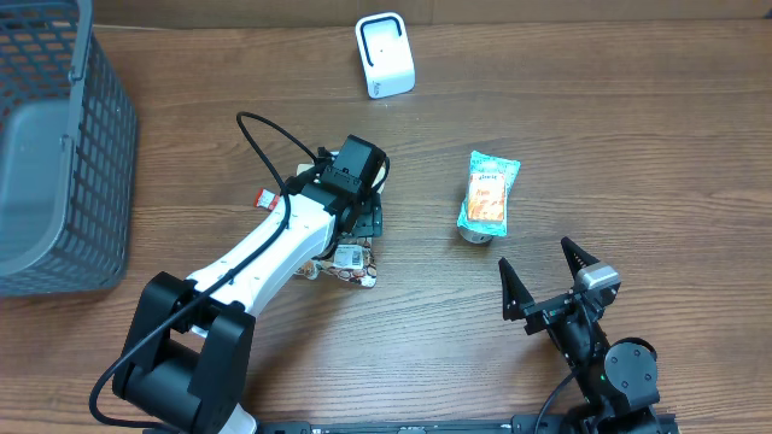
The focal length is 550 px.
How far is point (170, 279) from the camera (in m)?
0.45
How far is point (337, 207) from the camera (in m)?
0.59
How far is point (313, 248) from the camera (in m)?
0.58
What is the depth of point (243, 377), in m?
0.48
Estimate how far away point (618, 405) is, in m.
0.61
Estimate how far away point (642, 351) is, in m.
0.60
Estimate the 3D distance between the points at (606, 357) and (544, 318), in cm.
9.4
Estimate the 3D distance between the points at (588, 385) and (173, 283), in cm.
49.2
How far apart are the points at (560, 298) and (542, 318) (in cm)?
3.6
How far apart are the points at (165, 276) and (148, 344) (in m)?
0.06
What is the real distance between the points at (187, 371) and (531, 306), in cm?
40.8
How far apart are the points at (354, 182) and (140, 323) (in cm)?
30.5
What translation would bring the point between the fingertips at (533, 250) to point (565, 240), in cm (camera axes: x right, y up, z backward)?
4.5, 1.3, -0.8
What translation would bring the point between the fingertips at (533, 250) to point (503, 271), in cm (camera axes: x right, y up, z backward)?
-4.4, -2.8, 1.4
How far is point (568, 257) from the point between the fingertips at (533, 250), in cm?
5.4
